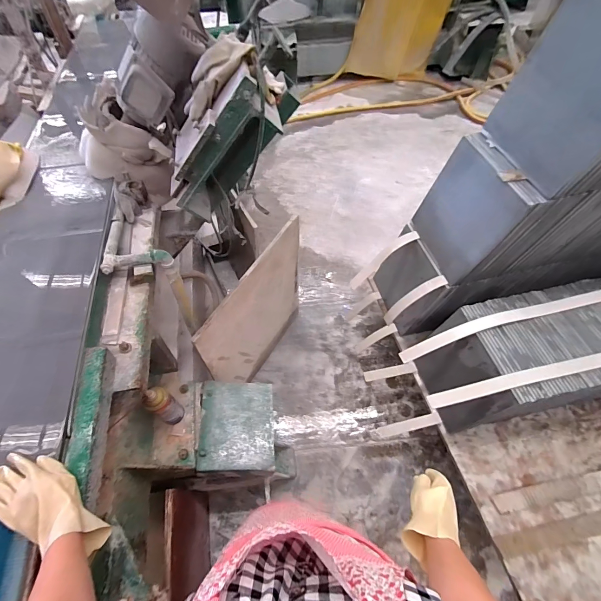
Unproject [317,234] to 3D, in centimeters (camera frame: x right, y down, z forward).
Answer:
(9.3, -39.3, 201.4)

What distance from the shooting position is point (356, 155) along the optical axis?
2398 mm

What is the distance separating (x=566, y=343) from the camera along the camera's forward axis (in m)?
1.104

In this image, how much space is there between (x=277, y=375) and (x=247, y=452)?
1.768 ft

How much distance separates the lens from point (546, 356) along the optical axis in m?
1.052

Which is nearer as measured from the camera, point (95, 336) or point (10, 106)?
point (95, 336)

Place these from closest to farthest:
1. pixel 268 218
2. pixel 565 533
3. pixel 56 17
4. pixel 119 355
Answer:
pixel 119 355, pixel 565 533, pixel 56 17, pixel 268 218

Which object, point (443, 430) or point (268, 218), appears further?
point (268, 218)

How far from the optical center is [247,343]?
1175 millimetres

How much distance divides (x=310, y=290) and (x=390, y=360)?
1.790 feet

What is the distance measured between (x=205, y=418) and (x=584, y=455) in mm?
1476

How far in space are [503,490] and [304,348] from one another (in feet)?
3.017

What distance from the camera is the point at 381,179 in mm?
2300

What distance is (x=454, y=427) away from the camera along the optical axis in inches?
46.36

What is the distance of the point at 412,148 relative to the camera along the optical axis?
2513 mm

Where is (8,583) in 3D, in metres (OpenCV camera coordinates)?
(-0.452, 0.437, 0.414)

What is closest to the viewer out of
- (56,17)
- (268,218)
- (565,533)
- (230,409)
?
(230,409)

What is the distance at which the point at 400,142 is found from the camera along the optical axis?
2556 millimetres

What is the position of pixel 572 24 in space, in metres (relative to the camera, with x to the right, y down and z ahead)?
(0.588, -0.596, 0.806)

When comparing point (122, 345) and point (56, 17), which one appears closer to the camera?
point (122, 345)

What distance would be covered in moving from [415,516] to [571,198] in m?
0.904

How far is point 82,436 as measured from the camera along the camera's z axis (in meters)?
0.530

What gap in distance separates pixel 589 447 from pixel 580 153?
1.165 metres
